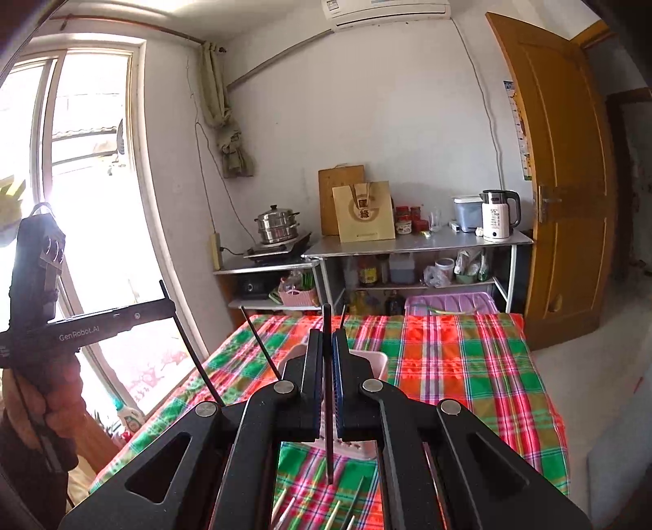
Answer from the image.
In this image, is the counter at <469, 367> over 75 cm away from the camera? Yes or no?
No
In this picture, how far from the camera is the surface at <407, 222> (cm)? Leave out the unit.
138
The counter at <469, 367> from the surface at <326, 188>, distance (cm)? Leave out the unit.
140
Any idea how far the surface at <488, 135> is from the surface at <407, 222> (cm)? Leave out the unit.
80
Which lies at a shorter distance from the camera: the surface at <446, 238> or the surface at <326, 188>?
surface at <446, 238>
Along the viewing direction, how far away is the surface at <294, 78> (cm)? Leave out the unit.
135
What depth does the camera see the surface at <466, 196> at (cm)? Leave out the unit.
131
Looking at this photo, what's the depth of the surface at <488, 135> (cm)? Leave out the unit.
112
